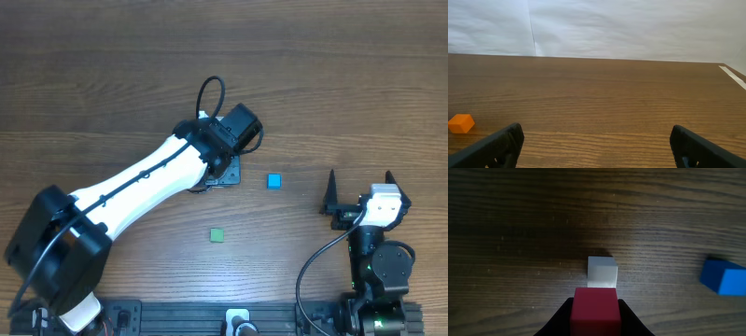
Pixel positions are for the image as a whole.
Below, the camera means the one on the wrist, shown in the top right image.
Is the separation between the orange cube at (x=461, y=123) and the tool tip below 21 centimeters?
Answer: No
